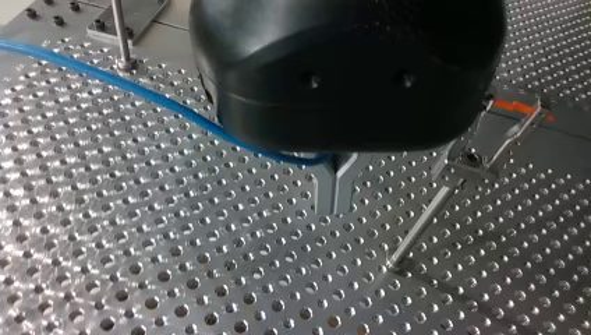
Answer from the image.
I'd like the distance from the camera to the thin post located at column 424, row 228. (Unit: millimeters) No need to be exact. It's 288 mm away.
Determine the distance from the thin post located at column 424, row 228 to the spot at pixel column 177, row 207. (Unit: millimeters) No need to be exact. Best guess: 184 mm.
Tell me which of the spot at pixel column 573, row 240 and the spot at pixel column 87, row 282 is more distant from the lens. It would be the spot at pixel column 573, row 240.
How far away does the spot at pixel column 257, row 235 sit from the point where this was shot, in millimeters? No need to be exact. 328 mm from the camera.
